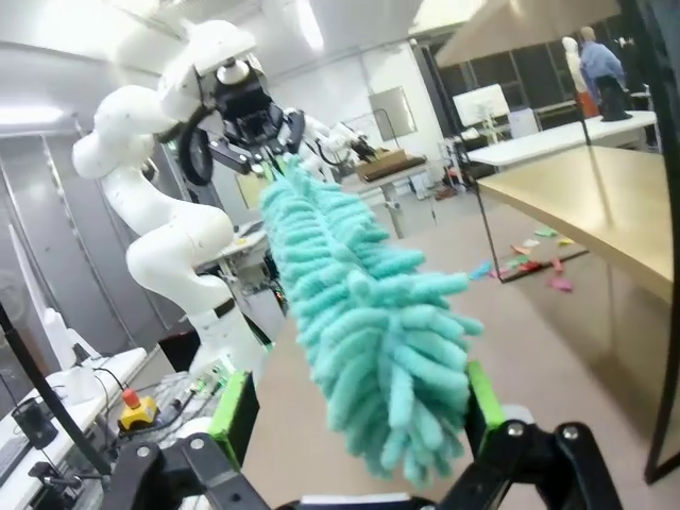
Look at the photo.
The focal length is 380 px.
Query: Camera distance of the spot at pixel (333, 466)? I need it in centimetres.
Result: Close to 34.2 centimetres.
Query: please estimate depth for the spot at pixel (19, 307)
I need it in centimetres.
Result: The spot at pixel (19, 307) sits about 246.6 centimetres away.
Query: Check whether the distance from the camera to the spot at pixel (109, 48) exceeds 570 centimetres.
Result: No
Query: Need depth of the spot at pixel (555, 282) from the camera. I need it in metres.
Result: It's 0.492 metres away.
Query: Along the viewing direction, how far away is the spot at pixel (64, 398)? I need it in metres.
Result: Its depth is about 0.821 metres.
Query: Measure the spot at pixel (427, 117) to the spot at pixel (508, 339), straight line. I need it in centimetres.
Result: It comes to 629.5 centimetres.
